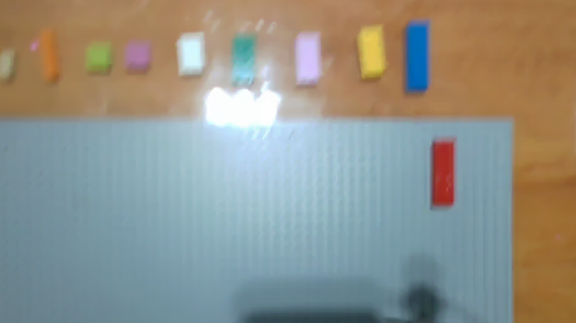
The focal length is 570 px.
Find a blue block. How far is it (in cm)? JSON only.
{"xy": [419, 25], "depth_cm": 42.1}
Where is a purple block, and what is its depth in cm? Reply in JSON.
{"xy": [140, 48], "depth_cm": 40.5}
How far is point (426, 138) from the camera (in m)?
0.430
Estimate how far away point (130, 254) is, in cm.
40.9
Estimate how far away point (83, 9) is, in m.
0.410
